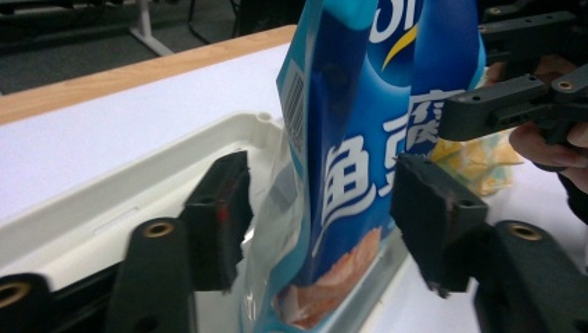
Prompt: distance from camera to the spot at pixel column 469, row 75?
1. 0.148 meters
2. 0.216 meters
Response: 1.

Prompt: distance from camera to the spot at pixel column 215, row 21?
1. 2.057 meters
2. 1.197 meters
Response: 1.

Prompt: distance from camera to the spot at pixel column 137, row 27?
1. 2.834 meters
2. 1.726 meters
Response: 2.

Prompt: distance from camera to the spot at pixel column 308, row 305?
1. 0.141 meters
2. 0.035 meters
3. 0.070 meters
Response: 1.

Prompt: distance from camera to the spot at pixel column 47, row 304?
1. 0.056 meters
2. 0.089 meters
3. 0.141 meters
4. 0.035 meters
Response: 1.

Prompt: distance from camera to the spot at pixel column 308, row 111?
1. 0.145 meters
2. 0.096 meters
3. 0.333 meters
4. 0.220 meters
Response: 2.

